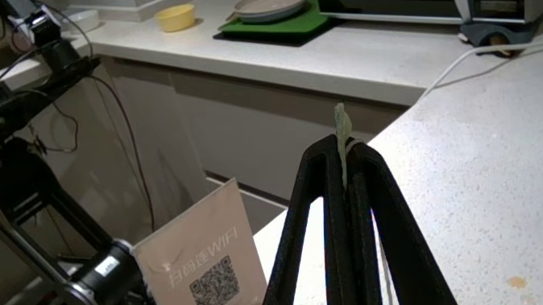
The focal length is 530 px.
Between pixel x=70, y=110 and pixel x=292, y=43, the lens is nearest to pixel x=292, y=43.
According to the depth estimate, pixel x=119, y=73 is 1.7 m from the camera.
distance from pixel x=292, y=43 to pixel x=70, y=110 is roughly 0.8 m
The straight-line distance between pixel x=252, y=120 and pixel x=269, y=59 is 0.2 m.
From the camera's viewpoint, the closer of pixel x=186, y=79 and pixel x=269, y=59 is pixel x=269, y=59.
